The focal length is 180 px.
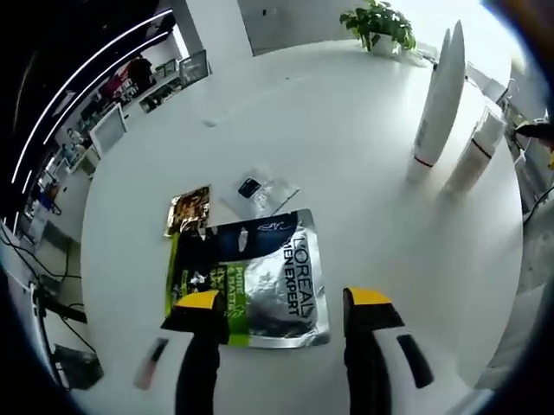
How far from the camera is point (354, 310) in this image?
0.078m

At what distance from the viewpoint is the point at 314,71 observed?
402 millimetres

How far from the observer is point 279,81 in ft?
1.258

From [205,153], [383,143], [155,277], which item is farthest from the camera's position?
[205,153]

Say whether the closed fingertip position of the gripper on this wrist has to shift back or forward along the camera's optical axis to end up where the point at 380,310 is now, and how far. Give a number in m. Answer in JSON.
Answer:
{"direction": "back", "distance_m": 0.051}

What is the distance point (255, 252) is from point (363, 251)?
0.094 metres

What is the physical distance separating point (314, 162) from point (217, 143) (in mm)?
161

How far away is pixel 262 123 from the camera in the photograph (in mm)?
274

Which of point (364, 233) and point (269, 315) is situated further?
point (364, 233)

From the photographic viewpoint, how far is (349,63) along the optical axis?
434 mm

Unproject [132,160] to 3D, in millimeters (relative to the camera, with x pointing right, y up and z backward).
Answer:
(-377, 120, -342)

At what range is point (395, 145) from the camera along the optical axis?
0.199 m

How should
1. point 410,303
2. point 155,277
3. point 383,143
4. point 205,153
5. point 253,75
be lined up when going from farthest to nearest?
point 253,75, point 205,153, point 383,143, point 155,277, point 410,303

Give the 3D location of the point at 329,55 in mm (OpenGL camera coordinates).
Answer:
(197, 611, -525)

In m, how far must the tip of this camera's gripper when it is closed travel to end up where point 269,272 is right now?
0.022

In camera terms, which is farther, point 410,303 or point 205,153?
point 205,153

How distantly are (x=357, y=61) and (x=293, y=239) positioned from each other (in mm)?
669

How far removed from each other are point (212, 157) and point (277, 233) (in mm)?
162

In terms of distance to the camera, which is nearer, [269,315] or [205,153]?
[269,315]

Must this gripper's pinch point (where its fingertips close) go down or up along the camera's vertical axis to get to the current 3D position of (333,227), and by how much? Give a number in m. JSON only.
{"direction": "up", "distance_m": 0.032}

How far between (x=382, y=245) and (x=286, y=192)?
10.8cm

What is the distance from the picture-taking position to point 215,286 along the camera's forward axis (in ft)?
0.478

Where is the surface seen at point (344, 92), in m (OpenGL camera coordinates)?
(0.129, 0.235, -0.301)

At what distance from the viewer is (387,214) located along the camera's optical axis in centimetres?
15.4

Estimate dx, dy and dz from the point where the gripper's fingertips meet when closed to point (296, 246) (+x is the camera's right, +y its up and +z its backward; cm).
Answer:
(1.6, 1.7, -2.9)

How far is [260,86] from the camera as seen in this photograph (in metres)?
0.385

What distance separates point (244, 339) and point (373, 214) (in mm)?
159
